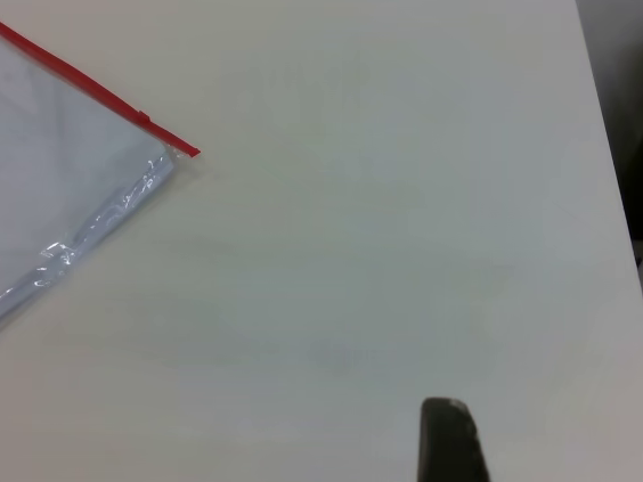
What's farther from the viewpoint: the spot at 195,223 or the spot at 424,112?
Seen from the camera, of the spot at 195,223 and the spot at 424,112 the further one is the spot at 424,112.
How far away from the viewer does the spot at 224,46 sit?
The spot at 224,46 lies at roughly 65.8 cm from the camera.
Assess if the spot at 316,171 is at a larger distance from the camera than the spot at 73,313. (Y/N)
Y
